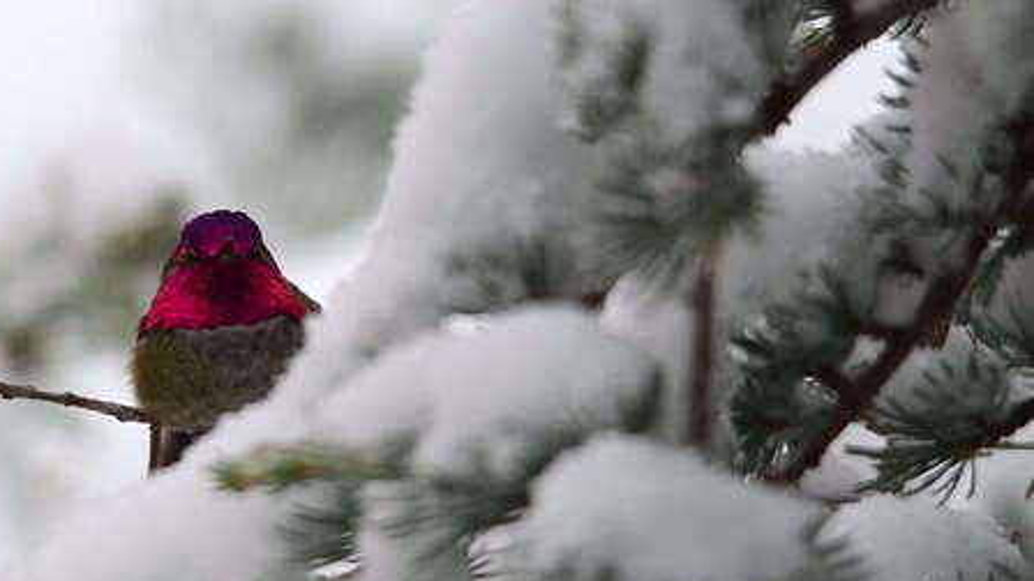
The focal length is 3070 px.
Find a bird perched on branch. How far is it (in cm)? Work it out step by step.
Location: (213, 330)
Opposite edges: (162, 466), (255, 224)
Size in pixels = √((255 − 162)² + (466 − 224)²) = 259 px
True size ≈ 7.2 cm
Distance from the camera = focal length × true size / size in pixels = 3070 × 7.2 / 259 = 85.3 cm
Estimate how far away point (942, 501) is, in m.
0.57
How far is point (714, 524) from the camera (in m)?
0.48
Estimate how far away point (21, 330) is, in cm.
108.9
